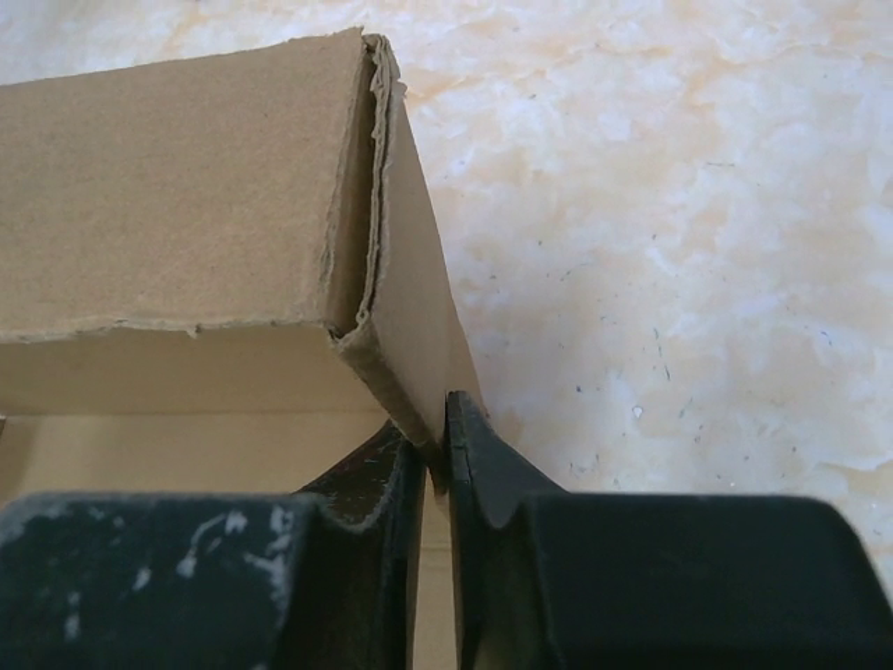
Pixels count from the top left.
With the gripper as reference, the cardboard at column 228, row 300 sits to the left.
